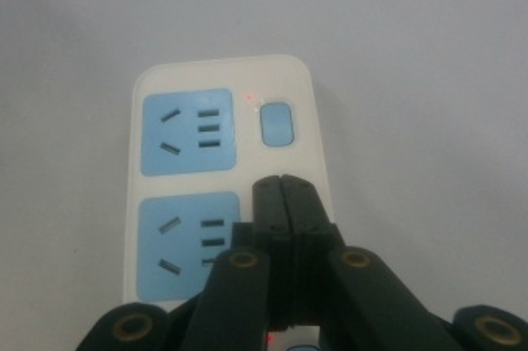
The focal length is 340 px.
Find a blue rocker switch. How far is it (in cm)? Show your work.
Location: (276, 123)
Opposite edges: (260, 126), (292, 122)
Size in the image = sqrt((292 - 260)**2 + (126 - 122)**2) = 32 px
True size ~ 1.2 cm
Depth = focal length * true size / size in the image = 340 * 1.2 / 32 = 12.8 cm
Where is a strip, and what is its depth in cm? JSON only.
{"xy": [155, 75], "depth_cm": 13.5}
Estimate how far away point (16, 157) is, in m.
0.157
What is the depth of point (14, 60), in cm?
17.5
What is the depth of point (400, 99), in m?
0.161
